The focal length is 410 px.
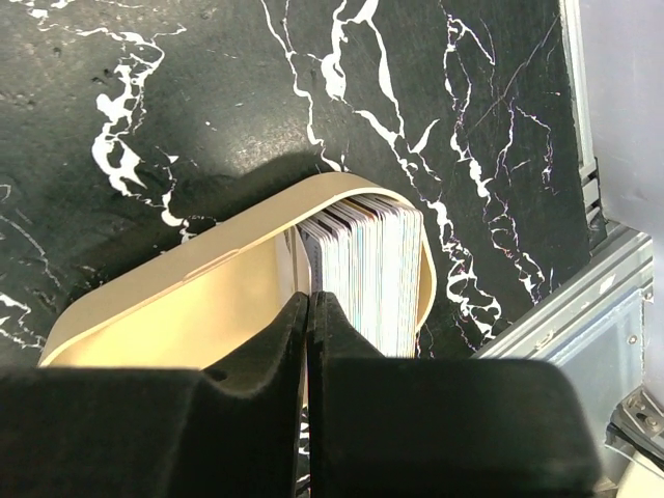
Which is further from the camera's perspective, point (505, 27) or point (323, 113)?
point (505, 27)

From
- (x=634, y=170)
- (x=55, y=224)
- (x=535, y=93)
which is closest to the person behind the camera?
(x=55, y=224)

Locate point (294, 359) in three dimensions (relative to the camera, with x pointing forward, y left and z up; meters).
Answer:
(0.099, 0.009, -0.026)

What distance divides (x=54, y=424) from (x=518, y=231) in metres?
0.307

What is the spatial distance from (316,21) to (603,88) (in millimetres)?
224

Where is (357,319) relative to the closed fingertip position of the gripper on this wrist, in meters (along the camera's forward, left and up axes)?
(0.035, -0.019, -0.013)

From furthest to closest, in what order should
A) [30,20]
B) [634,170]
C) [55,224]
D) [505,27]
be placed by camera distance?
[634,170] > [505,27] > [55,224] > [30,20]

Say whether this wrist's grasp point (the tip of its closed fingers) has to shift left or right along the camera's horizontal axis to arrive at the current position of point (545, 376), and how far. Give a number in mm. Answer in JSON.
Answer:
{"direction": "right", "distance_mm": 26}

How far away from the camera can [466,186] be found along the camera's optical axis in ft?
0.844

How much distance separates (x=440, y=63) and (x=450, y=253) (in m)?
0.119

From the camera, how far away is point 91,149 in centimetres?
16.9

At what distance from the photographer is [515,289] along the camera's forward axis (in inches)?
12.57

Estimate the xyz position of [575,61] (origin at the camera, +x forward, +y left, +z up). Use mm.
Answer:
(262, -157, 124)

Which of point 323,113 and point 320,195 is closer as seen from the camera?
point 320,195

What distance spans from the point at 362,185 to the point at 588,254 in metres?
0.259

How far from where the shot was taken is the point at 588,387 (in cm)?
43.4

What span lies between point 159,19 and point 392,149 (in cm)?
12.6

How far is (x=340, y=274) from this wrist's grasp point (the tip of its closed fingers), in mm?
26

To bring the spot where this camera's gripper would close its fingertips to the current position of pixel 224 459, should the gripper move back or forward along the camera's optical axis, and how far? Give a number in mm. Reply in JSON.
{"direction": "back", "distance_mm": 101}

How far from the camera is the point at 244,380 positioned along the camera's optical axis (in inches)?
2.76

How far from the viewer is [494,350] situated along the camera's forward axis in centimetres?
34.4

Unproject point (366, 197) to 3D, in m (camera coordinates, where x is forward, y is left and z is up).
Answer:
(0.181, -0.015, 0.024)

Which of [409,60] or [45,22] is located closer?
[45,22]

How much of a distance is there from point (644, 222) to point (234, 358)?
1.310 feet

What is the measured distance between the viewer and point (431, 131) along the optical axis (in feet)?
0.757

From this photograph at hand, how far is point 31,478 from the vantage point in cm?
2.9

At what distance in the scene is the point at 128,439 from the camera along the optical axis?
30 millimetres
